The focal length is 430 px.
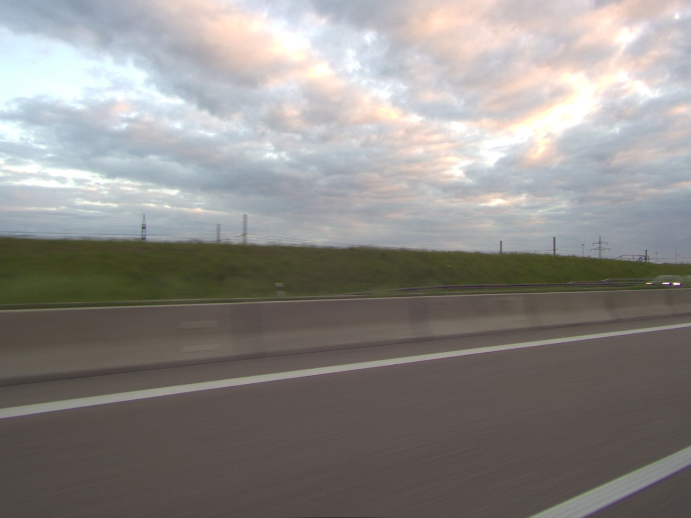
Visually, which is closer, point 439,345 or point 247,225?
point 439,345

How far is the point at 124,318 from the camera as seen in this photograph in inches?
226

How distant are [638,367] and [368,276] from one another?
2800 cm

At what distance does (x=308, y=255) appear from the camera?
3512 cm

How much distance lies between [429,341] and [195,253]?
25.3m

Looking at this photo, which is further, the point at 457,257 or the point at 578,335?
the point at 457,257

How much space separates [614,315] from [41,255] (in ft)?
94.8

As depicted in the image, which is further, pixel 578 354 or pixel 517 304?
pixel 517 304

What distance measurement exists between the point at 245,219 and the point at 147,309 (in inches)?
1799

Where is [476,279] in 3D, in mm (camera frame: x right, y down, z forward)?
(12523, 1922, 40865)

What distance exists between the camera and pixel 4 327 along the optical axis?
5.08 meters

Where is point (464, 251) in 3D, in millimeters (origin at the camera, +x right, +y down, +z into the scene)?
(12772, -720, 46078)

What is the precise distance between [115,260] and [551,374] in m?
26.9

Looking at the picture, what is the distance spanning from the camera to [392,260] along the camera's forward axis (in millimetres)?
38928

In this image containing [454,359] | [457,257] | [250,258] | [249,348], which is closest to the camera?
[249,348]

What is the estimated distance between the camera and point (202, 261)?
96.8ft

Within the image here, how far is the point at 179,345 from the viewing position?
20.0 ft

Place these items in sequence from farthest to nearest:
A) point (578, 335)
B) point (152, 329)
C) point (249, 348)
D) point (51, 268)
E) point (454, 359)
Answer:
point (51, 268), point (578, 335), point (454, 359), point (249, 348), point (152, 329)

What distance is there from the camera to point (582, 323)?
36.3ft

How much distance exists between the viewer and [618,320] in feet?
39.5

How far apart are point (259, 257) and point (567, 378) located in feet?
92.4

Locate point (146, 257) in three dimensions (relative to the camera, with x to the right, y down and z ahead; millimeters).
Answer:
(-13175, -87, 27996)

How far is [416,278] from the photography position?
37.2m
